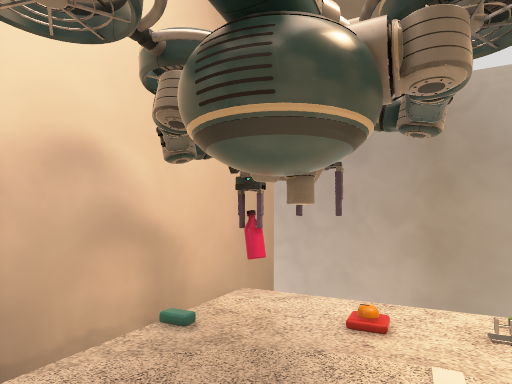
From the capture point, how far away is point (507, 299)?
294.5 centimetres

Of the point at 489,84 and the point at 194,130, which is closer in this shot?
the point at 194,130

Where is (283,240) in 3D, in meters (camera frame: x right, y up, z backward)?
(0.339, -0.598, -3.952)

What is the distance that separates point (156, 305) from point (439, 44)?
100.7cm

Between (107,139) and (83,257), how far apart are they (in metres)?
0.321

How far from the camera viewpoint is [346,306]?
1.025 m

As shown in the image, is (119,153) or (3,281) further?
(119,153)

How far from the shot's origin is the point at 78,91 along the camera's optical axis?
814 mm

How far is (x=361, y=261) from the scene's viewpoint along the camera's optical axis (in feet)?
11.584

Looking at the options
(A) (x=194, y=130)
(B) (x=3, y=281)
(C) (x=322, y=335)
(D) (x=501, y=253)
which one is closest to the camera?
(A) (x=194, y=130)

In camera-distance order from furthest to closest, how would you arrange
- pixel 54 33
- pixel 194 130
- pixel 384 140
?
pixel 384 140
pixel 54 33
pixel 194 130

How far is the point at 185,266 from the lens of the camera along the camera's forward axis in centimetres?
117.1

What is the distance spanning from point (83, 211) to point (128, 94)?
0.374 metres

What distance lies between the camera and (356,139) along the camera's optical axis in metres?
0.408

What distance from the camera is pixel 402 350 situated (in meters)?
0.683

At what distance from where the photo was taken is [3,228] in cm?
65.6

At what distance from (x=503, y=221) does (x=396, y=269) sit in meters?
1.064

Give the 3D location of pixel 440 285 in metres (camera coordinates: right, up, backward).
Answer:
(1.833, -0.929, -3.185)

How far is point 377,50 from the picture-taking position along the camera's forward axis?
0.383 m

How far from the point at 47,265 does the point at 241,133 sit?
63.0 cm

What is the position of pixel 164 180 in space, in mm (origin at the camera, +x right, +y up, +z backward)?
(-310, 39, -1086)

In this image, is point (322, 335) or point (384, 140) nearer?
point (322, 335)

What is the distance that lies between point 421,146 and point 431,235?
92.5cm
